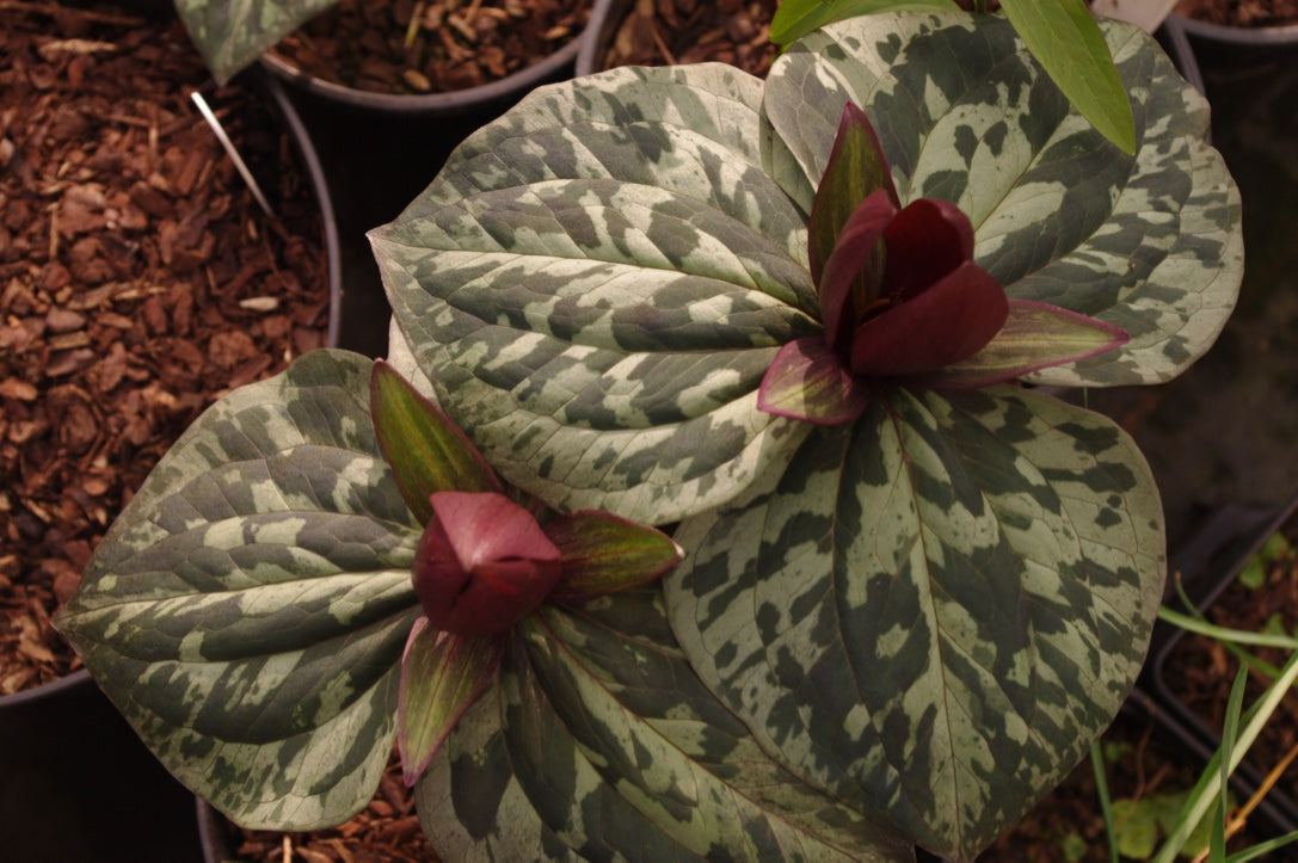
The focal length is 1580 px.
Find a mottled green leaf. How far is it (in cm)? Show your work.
Position in the image: (934, 605)
Edge pixels: (719, 695), (1160, 504)
Size in the image = sqrt((1160 - 719)^2 + (695 - 504)^2) = 481 px
True size ≈ 11.2 cm
Depth = focal length * true size / size in the image = 1580 * 11.2 / 481 = 36.8 cm
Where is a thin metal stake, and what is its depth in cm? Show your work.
Position in the image: (232, 150)
Edge pixels: (194, 91), (272, 217)
Size in the image = sqrt((272 - 194)^2 + (217 - 91)^2) = 148 px
True size ≈ 4.6 cm
Depth = focal length * true size / size in the image = 1580 * 4.6 / 148 = 49.1 cm
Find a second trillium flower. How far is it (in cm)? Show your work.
Position in the image: (483, 565)
Edge pixels: (413, 783), (424, 398)
Size in the image = sqrt((424 - 413)^2 + (783 - 398)^2) = 385 px
True size ≈ 8.8 cm
Depth = focal length * true size / size in the image = 1580 * 8.8 / 385 = 36.1 cm
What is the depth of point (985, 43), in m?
0.39
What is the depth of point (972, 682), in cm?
36.4
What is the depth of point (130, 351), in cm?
53.2
